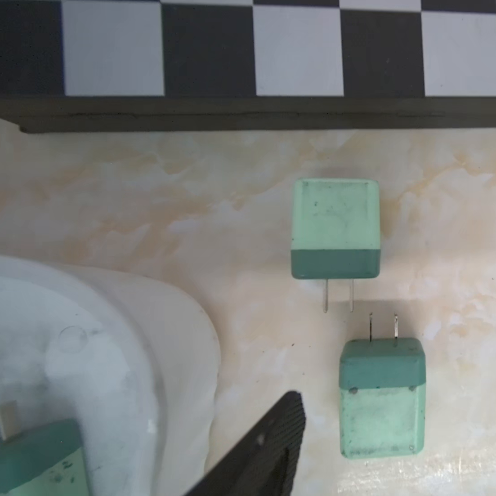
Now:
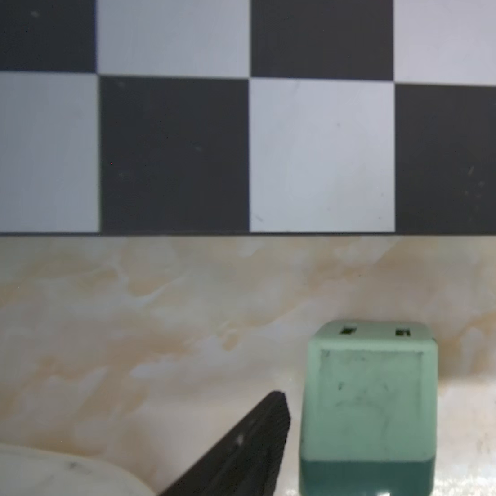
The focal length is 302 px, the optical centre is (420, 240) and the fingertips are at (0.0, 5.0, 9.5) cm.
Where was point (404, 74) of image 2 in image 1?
[345, 3]
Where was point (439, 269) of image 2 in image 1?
[383, 153]
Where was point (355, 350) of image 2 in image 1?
[325, 181]
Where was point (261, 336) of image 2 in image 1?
[260, 200]
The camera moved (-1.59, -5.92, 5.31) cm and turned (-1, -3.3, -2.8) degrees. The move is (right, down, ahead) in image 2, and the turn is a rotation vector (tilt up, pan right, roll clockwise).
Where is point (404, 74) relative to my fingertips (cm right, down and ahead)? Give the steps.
Match in image 1: (345, 3)
Lens distortion: small, but non-square pixels can throw off triangulation
Estimated depth ≈ 7.7 cm
Right of the camera ≈ -0.4 cm
Down from the camera ≈ -3.9 cm
From the fingertips = (right, down, depth) − fingertips = (-0.4, -3.9, 7.7) − (0.0, 5.0, 9.5) = (-0.4, -8.9, -1.8) cm
Between the fingers? no
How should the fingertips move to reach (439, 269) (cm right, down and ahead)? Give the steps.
Match in image 1: (383, 153)
Lens distortion: small, but non-square pixels can throw off triangulation
Estimated depth ≈ 11.5 cm
Right of the camera = (x − centre x) × depth / focal length = (439 − 420) × 11.5 / 302 = 0.7 cm
Down from the camera = (y − centre y) × depth / focal length = (269 − 240) × 11.5 / 302 = 1.1 cm
From the fingertips = (right, down, depth) − fingertips = (0.7, 1.1, 11.5) − (0.0, 5.0, 9.5) = (0.7, -3.9, 2.0) cm
Between the fingers? no
